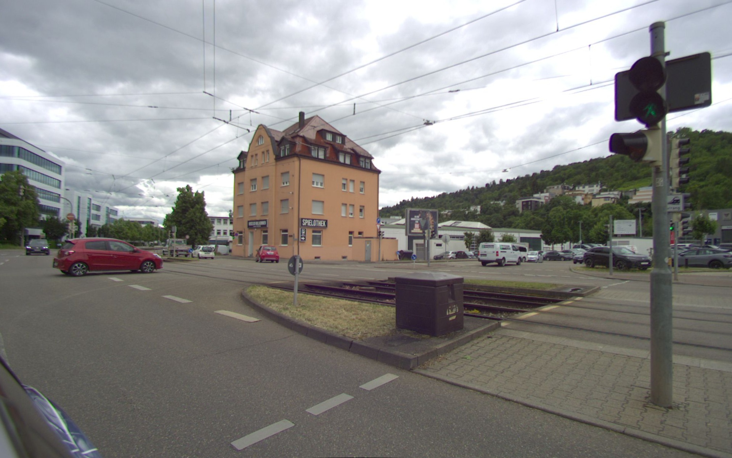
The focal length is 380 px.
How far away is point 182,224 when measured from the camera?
7531 cm

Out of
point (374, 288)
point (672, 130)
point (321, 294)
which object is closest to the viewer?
point (672, 130)

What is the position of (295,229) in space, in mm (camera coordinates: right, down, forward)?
(-7366, 256, 43308)

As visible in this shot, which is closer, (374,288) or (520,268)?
(374,288)

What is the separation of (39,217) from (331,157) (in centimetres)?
6958

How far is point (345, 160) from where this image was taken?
162 feet

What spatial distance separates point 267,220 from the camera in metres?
46.7

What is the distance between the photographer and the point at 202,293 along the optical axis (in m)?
10.7

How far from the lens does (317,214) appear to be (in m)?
45.8

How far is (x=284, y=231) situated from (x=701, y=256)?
3811cm

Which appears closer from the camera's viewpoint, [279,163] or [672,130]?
[672,130]

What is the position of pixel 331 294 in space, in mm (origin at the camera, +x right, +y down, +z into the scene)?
(-909, 2084, 12187)

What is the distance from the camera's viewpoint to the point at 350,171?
1947 inches

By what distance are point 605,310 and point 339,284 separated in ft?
28.1

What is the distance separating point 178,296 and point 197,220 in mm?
72362

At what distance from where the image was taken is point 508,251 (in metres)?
31.9

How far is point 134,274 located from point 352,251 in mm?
34517

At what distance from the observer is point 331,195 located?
47.2 metres

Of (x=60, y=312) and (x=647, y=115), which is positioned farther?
(x=60, y=312)

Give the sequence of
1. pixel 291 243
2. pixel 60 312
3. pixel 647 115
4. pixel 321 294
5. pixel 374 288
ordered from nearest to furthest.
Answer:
1. pixel 647 115
2. pixel 60 312
3. pixel 321 294
4. pixel 374 288
5. pixel 291 243

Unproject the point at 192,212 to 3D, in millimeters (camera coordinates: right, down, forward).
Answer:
(-33165, -3027, 75143)

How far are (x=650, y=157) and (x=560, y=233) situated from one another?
71.4 m

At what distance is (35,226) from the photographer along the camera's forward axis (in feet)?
251
